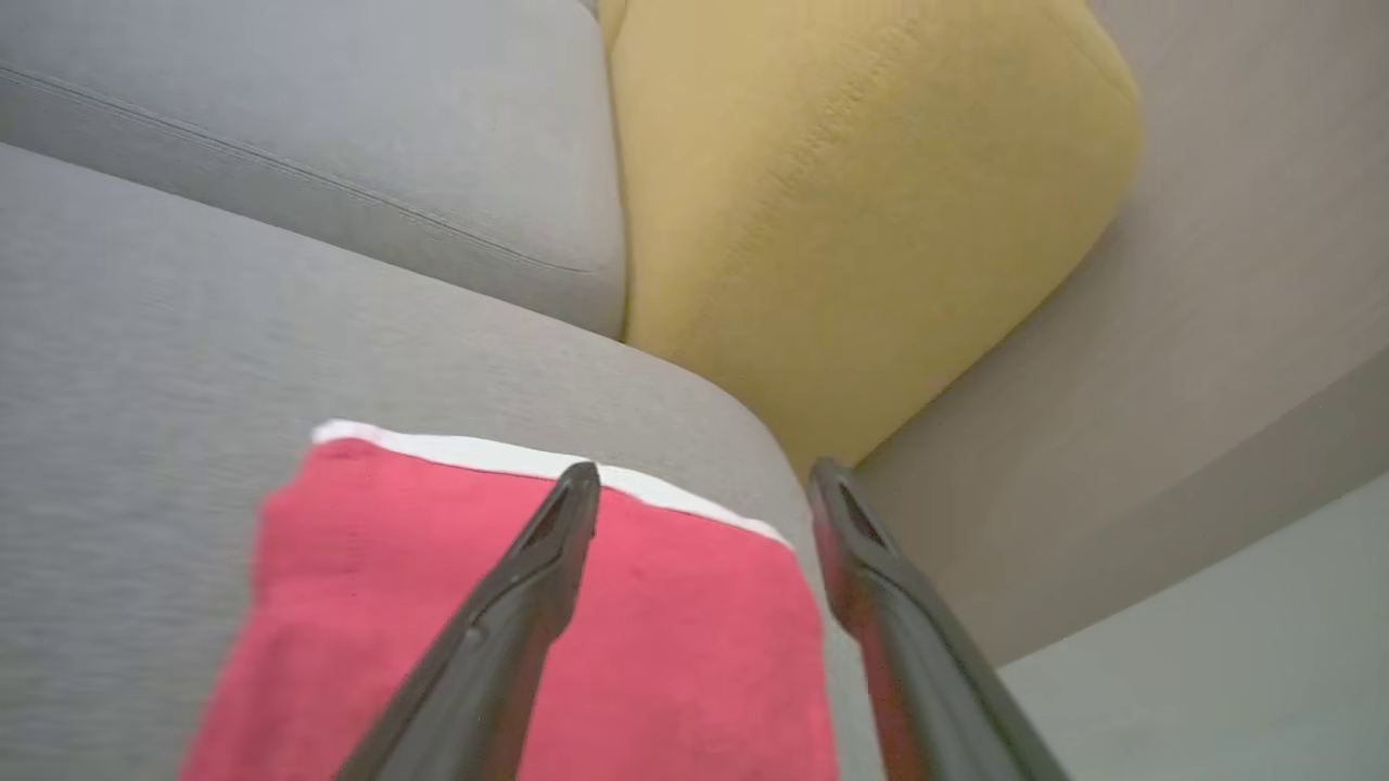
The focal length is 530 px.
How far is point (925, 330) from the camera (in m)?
0.480
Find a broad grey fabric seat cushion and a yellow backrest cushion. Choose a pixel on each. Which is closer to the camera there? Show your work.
Broad grey fabric seat cushion: at (393, 126), depth ≈ 40.1 cm
Yellow backrest cushion: at (880, 144), depth ≈ 35.9 cm
Depths: 35.9 < 40.1
Answer: yellow backrest cushion
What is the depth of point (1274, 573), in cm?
49.1
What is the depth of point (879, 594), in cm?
7.7
